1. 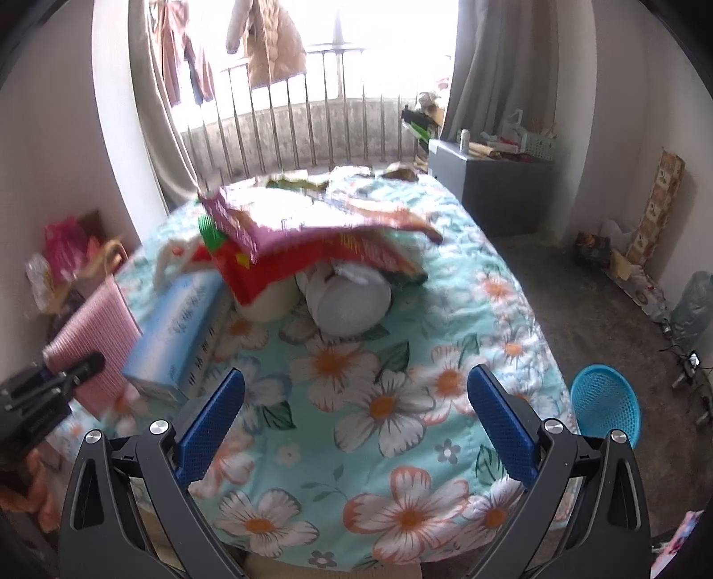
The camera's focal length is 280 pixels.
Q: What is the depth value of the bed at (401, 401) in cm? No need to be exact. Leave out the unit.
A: 18
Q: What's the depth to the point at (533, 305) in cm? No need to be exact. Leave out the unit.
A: 91
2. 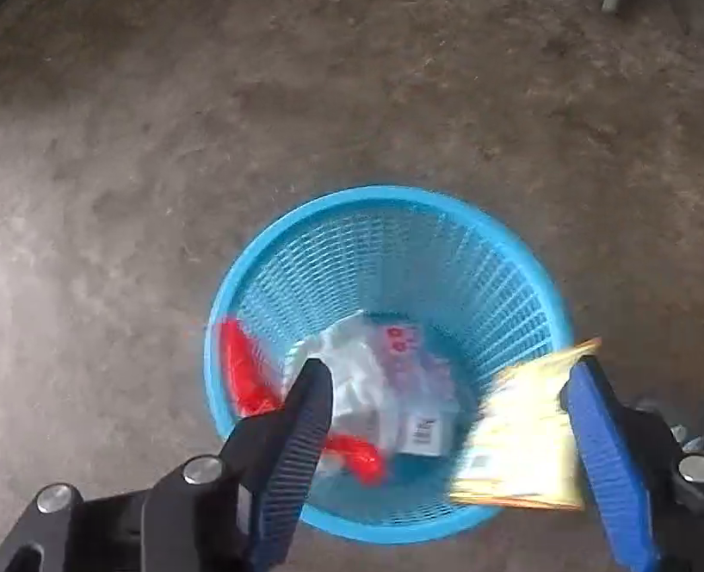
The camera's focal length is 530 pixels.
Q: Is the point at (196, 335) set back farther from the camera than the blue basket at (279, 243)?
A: Yes
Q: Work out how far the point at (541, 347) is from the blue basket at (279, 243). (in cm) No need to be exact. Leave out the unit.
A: 21
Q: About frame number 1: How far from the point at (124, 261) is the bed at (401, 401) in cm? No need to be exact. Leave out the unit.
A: 120
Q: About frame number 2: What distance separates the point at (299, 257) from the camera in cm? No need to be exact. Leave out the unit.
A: 42
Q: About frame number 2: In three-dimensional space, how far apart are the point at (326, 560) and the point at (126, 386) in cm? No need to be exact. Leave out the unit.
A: 29
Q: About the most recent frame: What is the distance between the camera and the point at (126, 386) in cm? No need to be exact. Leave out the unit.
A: 56
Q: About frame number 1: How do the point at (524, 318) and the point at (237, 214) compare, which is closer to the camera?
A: point at (237, 214)
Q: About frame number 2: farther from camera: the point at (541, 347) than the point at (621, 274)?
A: No
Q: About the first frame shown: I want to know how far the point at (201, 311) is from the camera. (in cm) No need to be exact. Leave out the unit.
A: 22
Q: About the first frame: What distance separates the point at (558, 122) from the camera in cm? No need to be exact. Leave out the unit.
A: 93
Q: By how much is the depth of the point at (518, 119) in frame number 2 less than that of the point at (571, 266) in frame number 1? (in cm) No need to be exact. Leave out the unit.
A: 38
